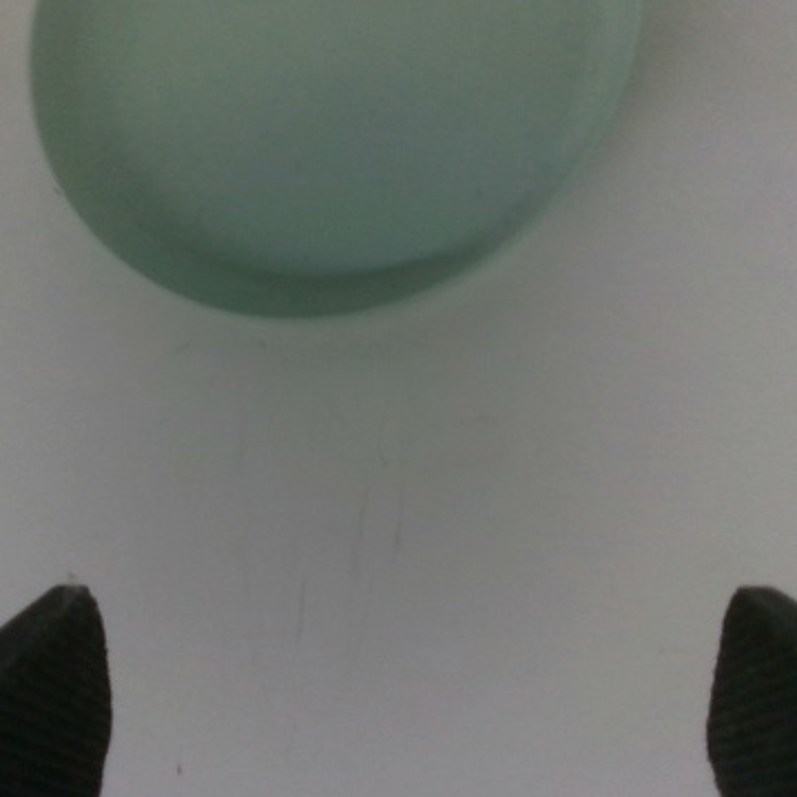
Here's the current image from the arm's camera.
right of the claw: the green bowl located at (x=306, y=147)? no
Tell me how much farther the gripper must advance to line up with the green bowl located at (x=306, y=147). Approx. 21.0 cm.
